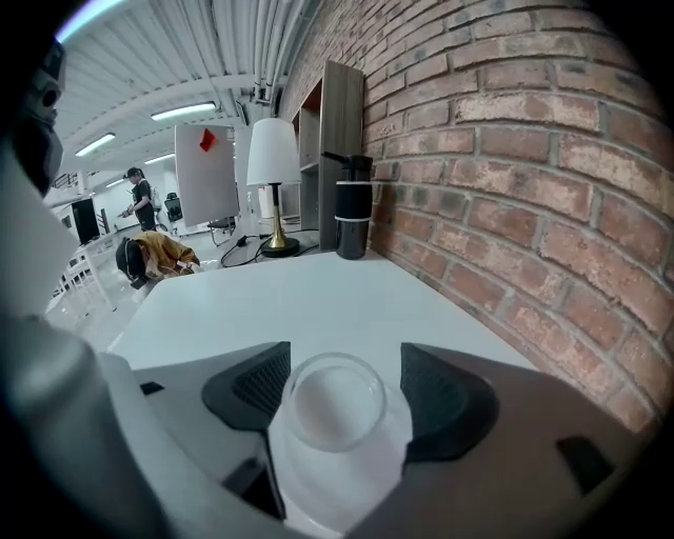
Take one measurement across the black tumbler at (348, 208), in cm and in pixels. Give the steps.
Actual size ≈ 24.6 cm
Opposite edges: (348, 156), (348, 258)
Size in pixels = 258 - 156 = 102 px
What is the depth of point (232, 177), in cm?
120.3
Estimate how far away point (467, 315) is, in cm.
23.8
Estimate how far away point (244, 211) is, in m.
1.387
